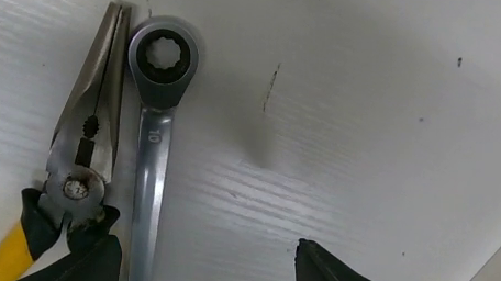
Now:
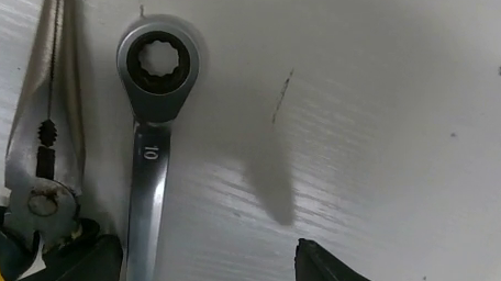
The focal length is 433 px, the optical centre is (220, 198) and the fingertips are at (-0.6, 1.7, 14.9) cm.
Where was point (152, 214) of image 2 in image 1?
[154, 194]
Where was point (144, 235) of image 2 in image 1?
[146, 213]
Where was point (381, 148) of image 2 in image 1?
[359, 133]
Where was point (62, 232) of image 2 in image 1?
[88, 214]
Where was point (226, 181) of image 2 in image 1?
[223, 164]
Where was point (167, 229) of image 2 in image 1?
[168, 209]
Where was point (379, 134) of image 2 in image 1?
[357, 121]
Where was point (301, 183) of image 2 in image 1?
[289, 166]
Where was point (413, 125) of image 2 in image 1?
[386, 112]
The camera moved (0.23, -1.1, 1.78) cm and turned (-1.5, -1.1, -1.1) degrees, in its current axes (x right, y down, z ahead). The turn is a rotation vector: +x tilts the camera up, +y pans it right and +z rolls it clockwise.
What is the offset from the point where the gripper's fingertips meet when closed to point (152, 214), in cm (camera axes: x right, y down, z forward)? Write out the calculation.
Same point in image 1: (154, 194)
Lens distortion: small
Without the rotation = (154, 194) rotated by (1.5, 1.1, 1.1) degrees = (163, 182)
Disparity in y = 182 - 214 = -32 px
Pixels from centre = 182 - 198 = -16 px
Depth = (focal length * move down - pixels from centre * move ahead) / disparity = (433 * (-1.1) - (-16) * 1.78) / (-32) = (-476.3 - (-28.48)) / (-32) = -447.82 / (-32) = 14.0 cm
Right of the camera = (x - centre x) * depth / focal length = (152 - 220) * 14.0 / 433 = -2.2 cm
Down from the camera = (y - centre y) * depth / focal length = (214 - 198) * 14.0 / 433 = 0.5 cm
From the fingertips = (right, down, depth) - fingertips = (-2.2, 0.5, 14.0) - (-0.6, 1.7, 14.9) = (-1.6, -1.2, -0.9) cm
If I closed now, would that point be between the fingertips? maybe
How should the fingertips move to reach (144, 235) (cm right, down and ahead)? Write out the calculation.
Same point in image 1: (146, 213)
Lens distortion: small
Without the rotation = (146, 213) rotated by (1.5, 1.1, 1.1) degrees = (154, 200)
Disparity in y = 200 - 235 = -35 px
Pixels from centre = 200 - 198 = 2 px
Depth = (focal length * move down - pixels from centre * move ahead) / disparity = (433 * (-1.1) - 2 * 1.78) / (-35) = (-476.3 - 3.56) / (-35) = -479.86 / (-35) = 13.7 cm
Right of the camera = (x - centre x) * depth / focal length = (144 - 220) * 13.7 / 433 = -2.4 cm
Down from the camera = (y - centre y) * depth / focal length = (235 - 198) * 13.7 / 433 = 1.2 cm
From the fingertips = (right, down, depth) - fingertips = (-2.4, 1.2, 13.7) - (-0.6, 1.7, 14.9) = (-1.8, -0.5, -1.2) cm
If I closed now, would that point be between the fingertips? maybe
